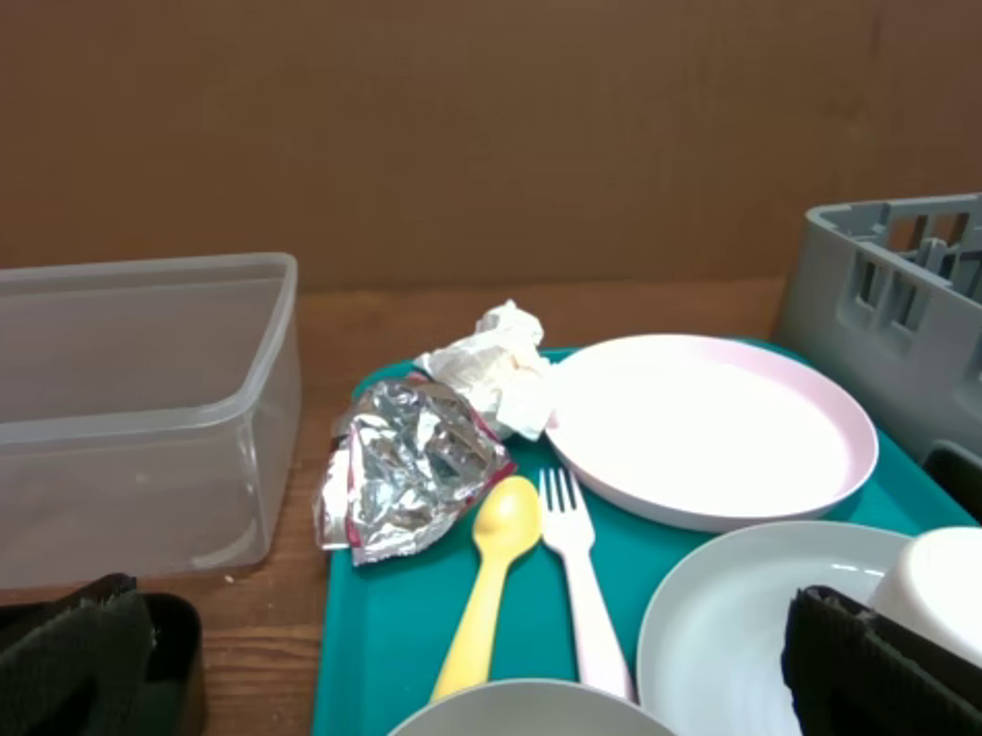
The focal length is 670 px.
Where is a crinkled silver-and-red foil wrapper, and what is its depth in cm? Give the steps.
Position in the image: (418, 457)
Edges: (318, 540), (468, 404)
Size in the image = √((468 - 318)² + (540 - 404)²) = 202 px
Physical size ≈ 9.6 cm
Distance from the camera = focal length × physical size / size in the image = 670 × 9.6 / 202 = 31.8 cm
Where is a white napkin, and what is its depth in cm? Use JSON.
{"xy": [493, 364], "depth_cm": 37.8}
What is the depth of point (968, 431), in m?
0.34
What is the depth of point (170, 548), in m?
0.31
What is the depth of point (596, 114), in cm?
54.9
